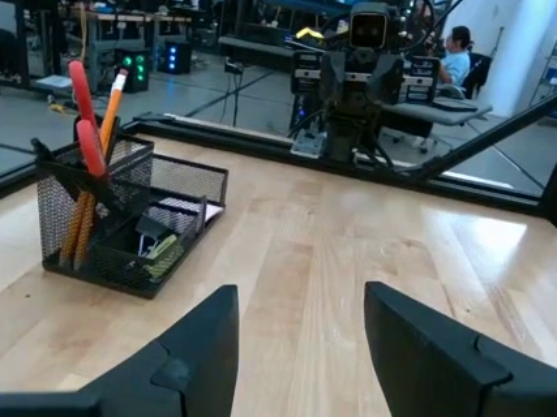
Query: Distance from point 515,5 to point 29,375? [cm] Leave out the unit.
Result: 466.2
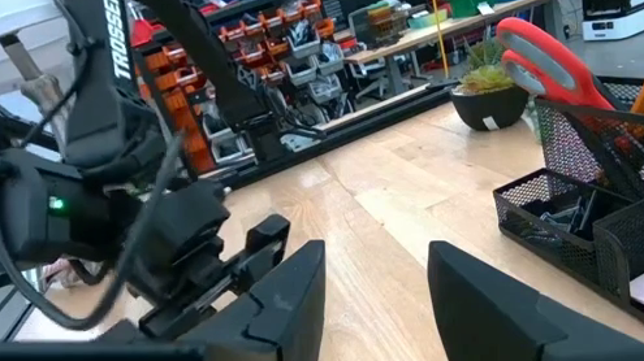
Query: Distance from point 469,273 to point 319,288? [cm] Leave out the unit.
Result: 3.1
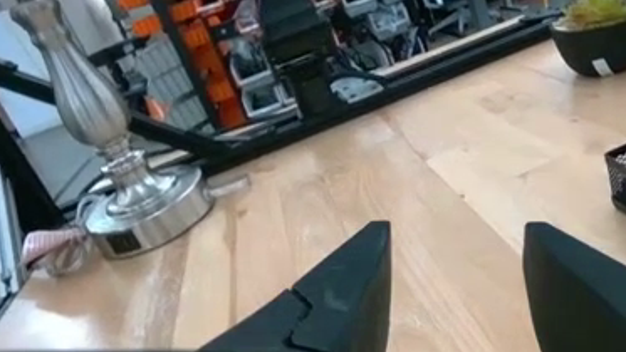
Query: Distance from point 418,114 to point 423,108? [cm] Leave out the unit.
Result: 1.7
